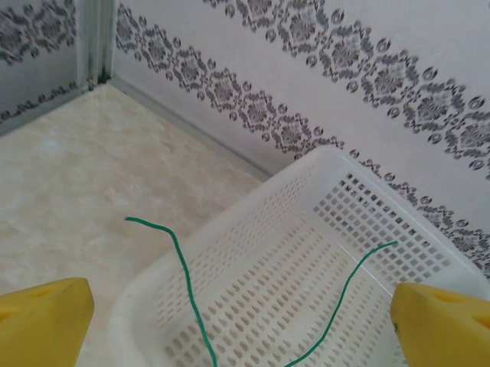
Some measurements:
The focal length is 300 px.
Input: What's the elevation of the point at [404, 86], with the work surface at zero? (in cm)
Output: 20.5
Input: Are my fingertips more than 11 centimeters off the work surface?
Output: yes
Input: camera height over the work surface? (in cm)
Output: 32.0
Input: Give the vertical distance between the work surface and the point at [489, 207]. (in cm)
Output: 13.7
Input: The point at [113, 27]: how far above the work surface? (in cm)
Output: 6.5
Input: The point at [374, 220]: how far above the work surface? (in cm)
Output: 6.7
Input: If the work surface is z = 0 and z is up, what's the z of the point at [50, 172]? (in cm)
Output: 0.0
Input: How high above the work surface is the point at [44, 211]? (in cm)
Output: 0.0
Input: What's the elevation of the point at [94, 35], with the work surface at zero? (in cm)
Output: 5.1
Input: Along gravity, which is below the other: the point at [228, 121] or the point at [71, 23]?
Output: point at [228, 121]
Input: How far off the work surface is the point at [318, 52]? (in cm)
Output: 18.7
